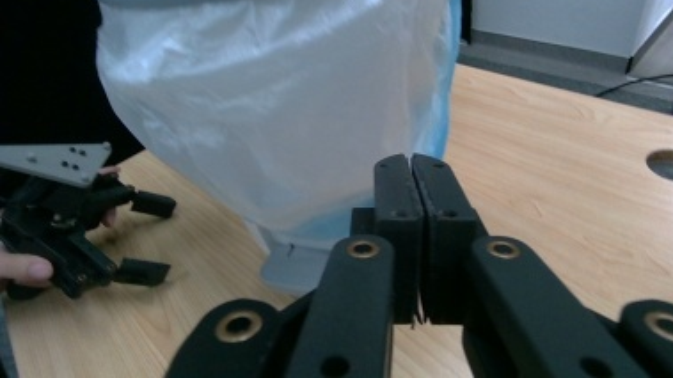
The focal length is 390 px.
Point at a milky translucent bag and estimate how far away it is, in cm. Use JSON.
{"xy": [293, 103], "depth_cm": 18.6}
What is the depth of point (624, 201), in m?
0.35
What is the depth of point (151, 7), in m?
0.18
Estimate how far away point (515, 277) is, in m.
0.06
